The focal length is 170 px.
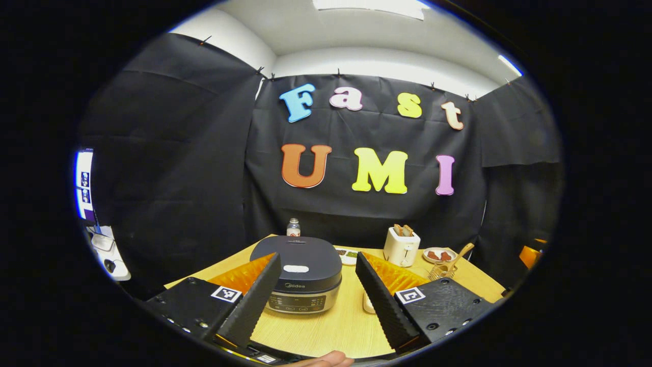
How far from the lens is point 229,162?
894 mm

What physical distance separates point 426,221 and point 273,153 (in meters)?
1.158

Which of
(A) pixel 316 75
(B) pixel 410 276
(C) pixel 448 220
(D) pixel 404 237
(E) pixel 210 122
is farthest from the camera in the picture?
(A) pixel 316 75

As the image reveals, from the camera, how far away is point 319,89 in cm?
102.8

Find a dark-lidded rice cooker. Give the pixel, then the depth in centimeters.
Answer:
(303, 279), 26.2 centimeters

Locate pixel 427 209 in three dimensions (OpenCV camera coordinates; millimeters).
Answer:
(671, 187, 914)

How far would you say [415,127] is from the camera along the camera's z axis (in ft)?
3.107

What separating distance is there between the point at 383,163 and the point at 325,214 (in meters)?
0.517

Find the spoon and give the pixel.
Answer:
(459, 256)

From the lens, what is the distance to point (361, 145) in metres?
1.002

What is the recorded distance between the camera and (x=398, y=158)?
3.186ft

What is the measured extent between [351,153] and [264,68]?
116.6 centimetres

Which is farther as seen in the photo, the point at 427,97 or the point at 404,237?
the point at 427,97

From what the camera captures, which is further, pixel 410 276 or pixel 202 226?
pixel 202 226

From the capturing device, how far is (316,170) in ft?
3.331

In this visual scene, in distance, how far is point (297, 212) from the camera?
1.004 metres

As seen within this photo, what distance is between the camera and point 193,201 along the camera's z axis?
682mm

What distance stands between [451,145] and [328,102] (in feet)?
3.156

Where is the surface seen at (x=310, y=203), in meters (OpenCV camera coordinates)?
(-0.091, 0.136, 1.001)
